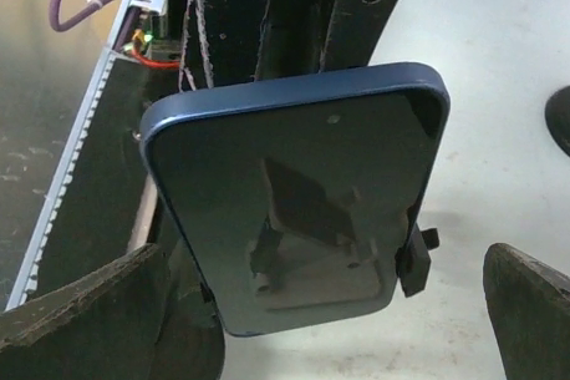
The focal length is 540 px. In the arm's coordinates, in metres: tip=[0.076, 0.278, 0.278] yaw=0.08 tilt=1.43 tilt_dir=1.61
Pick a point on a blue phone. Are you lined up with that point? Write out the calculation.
Blue phone: at (289, 161)
Spot straight below the gripper: (277, 327)
Gap right in the image: about -0.015 m, ignoring height (the point only appears right of the landing spot because of the viewpoint)
Gap up in the image: about 0.013 m
Image right, in the arm's axes = (cos(yaw), sin(yaw)) = (cos(0.08), sin(0.08)) = (0.997, 0.080)
Image up, in the arm's axes = (-sin(yaw), cos(yaw)) = (-0.080, 0.997)
Move = gap right * image right + gap up * image up = -0.015 * (0.997, 0.080) + 0.013 * (-0.080, 0.997) = (-0.016, 0.012) m
New position = tip + move = (0.076, 0.278) + (-0.016, 0.012) = (0.060, 0.290) m
Length of the move = sqrt((-0.016)^2 + 0.012^2) = 0.02000 m
Lined up (within 0.02 m)? 0.02000 >= 0.02, so no
